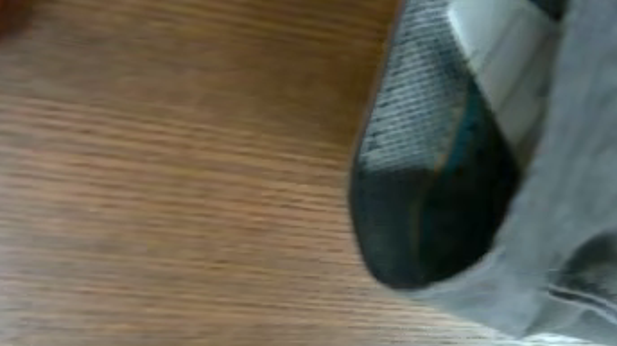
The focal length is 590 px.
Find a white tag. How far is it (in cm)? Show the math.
Pixel: (503, 29)
Opposite edges: (474, 73), (557, 31)
Size in the image = sqrt((557 - 474)**2 + (73 - 31)**2) = 93 px
True size ~ 2.0 cm
Depth = focal length * true size / size in the image = 590 * 2.0 / 93 = 12.7 cm
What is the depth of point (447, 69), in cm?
12.8
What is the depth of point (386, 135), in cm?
13.3
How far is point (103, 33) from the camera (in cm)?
11.4
